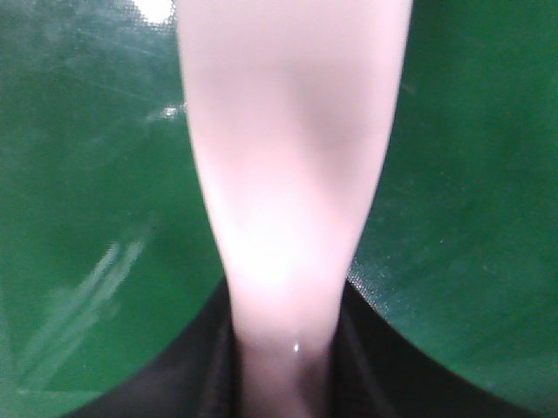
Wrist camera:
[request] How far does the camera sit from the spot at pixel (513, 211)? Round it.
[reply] Approximately 0.17 m.
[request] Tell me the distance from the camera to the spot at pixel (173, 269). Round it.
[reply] Approximately 0.17 m.
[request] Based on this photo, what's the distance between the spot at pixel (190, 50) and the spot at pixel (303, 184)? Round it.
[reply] Approximately 0.04 m.
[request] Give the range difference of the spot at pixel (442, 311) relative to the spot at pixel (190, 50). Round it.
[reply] Approximately 0.10 m.
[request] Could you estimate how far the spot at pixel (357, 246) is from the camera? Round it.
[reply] Approximately 0.17 m.
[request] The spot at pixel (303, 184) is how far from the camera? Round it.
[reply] Approximately 0.09 m.
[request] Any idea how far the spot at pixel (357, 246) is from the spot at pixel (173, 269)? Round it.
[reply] Approximately 0.07 m.
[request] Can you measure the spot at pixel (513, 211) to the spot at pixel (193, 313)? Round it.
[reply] Approximately 0.13 m.
